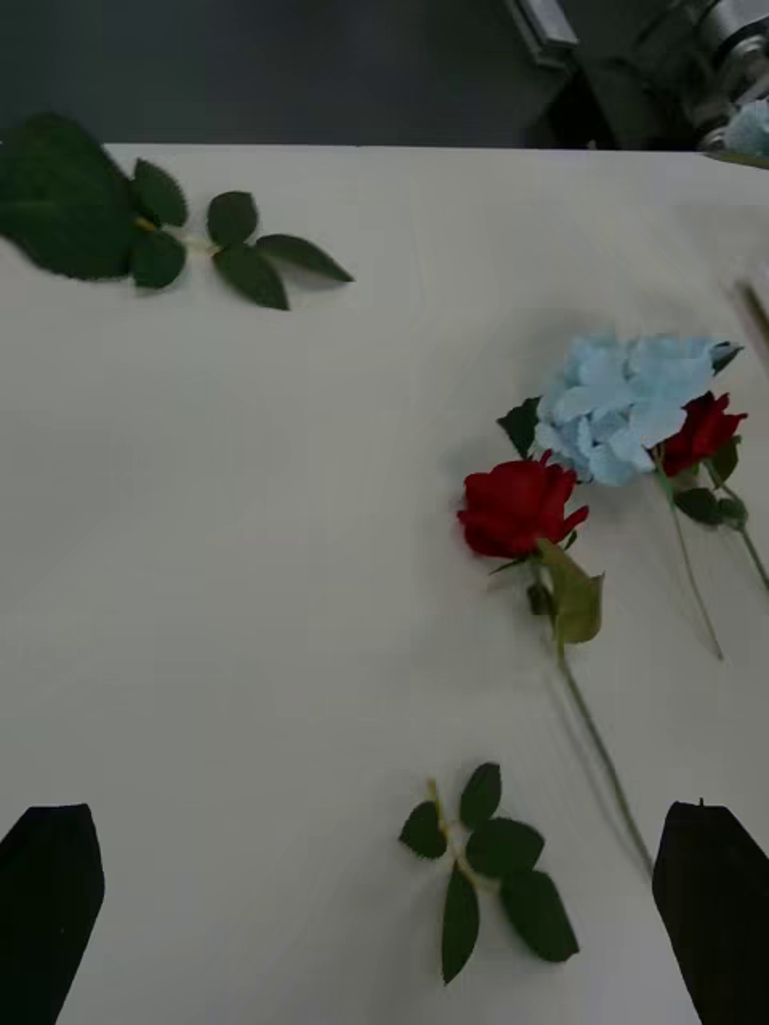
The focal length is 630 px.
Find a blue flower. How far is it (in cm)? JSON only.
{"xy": [604, 410], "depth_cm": 46.0}
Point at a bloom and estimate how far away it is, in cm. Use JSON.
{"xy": [508, 510], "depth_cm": 40.0}
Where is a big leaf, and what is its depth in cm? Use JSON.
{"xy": [56, 194], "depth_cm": 34.8}
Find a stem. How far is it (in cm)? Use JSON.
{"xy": [708, 620], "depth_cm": 53.3}
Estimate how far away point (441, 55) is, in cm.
205.3
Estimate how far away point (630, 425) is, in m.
0.45
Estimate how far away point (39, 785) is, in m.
0.28
